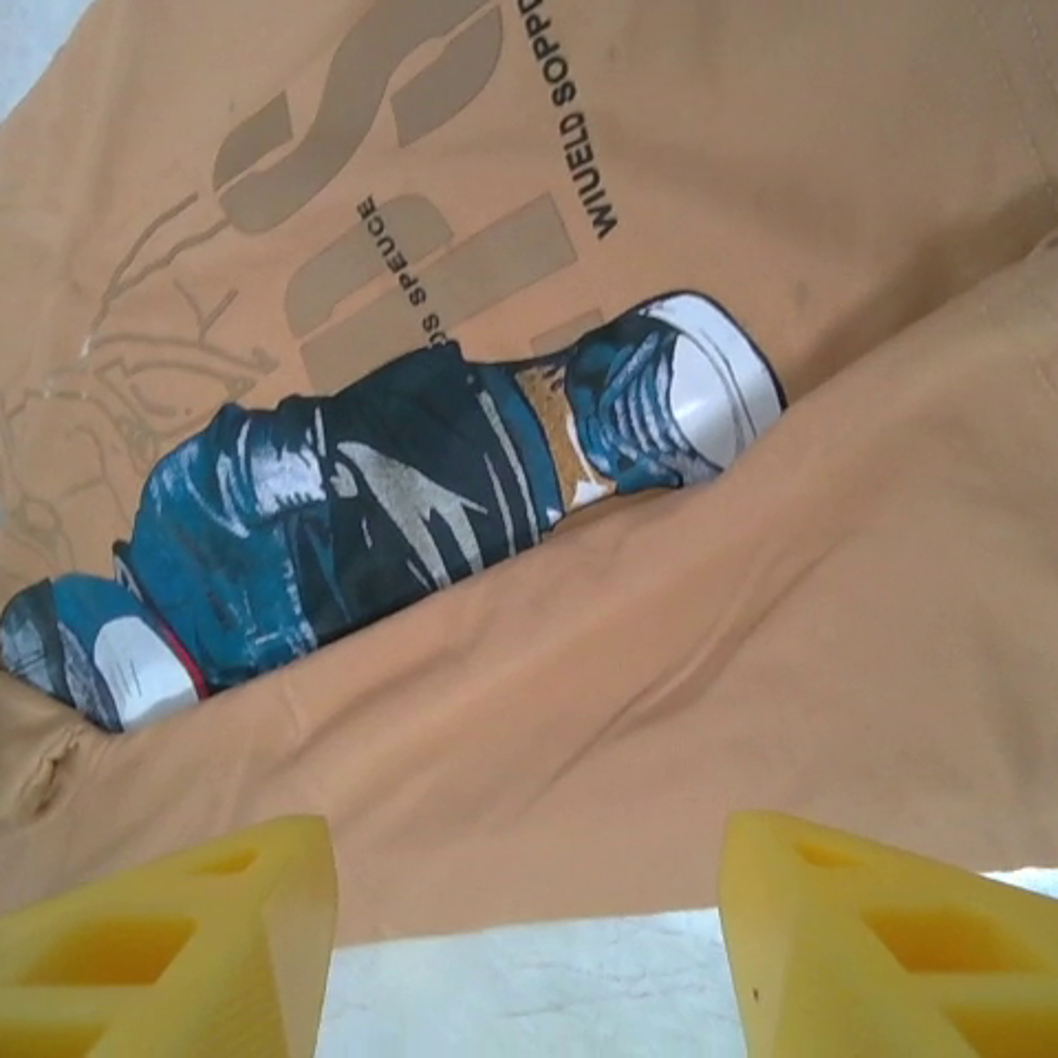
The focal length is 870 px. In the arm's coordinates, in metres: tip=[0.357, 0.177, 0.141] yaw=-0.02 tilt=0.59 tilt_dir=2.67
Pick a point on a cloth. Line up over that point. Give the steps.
Cloth: at (929, 629)
Where the gripper would land: (806, 578)
Error right in the image ≈ 0.026 m
Error up in the image ≈ -0.008 m
Image right, in the arm's axes = (cos(yaw), sin(yaw)) = (cos(-0.02), sin(-0.02)) = (1.000, -0.020)
Image up, in the arm's axes = (-sin(yaw), cos(yaw)) = (0.020, 1.000)
Move = error right × image right + error up × image up = 0.026 × (1.000, -0.020) + (-0.008) × (0.020, 1.000) = (0.026, -0.009) m
Goal = tip + move = (0.357, 0.177) + (0.026, -0.009) = (0.383, 0.168) m
Distance to move = √(0.026² + (-0.009)²) = 0.028 m
Lined up before the move (within 0.02 m)? 0.028 ≥ 0.02, so no
